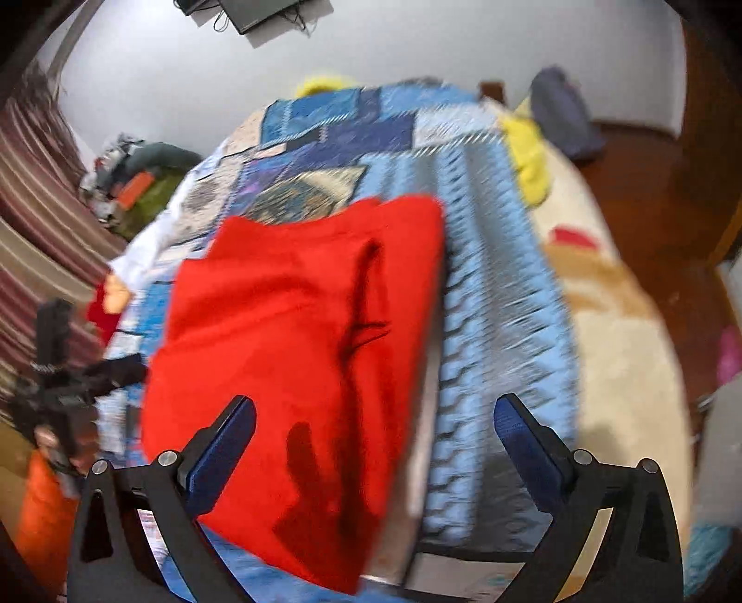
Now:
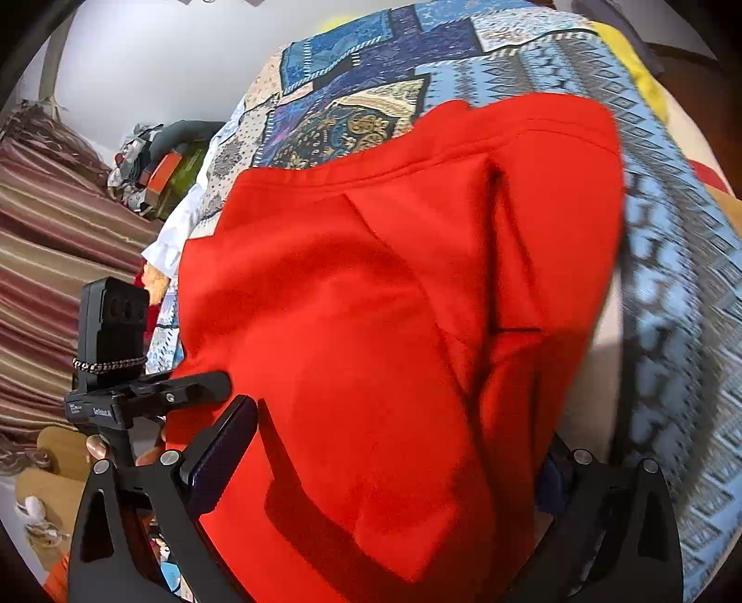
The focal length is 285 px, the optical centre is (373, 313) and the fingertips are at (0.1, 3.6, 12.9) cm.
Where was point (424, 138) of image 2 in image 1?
[346, 220]
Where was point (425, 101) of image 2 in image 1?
[358, 190]
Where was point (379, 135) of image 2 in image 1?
[323, 211]
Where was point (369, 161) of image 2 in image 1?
[312, 228]
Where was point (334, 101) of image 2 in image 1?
[299, 175]
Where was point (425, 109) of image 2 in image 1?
[356, 196]
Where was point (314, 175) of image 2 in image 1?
[277, 231]
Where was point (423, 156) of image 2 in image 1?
[344, 231]
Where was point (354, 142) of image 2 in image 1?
[307, 212]
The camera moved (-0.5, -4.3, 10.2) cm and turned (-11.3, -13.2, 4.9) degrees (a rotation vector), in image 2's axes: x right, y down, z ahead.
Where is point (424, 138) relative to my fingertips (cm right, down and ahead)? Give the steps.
Same point in image 1: (346, 220)
Lens distortion: too large to triangulate
Depth by eye ≈ 12.0 cm
Right of the camera ≈ 2.5 cm
Down from the camera ≈ -8.7 cm
From the fingertips = (right, down, depth) − fingertips = (2.5, -8.7, 12.0) − (0.1, 3.6, 12.9) = (2.4, -12.3, -0.9) cm
Is that point where the fingertips would close? no
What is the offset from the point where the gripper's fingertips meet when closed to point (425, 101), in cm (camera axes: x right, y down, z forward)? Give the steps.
Same point in image 1: (358, 190)
Lens distortion: too large to triangulate
Depth by eye ≈ 15.9 cm
Right of the camera ≈ 3.7 cm
Down from the camera ≈ -15.1 cm
From the fingertips = (right, down, depth) − fingertips = (3.7, -15.1, 15.9) − (0.1, 3.6, 12.9) = (3.6, -18.7, 3.0) cm
Is that point where the fingertips would close? no
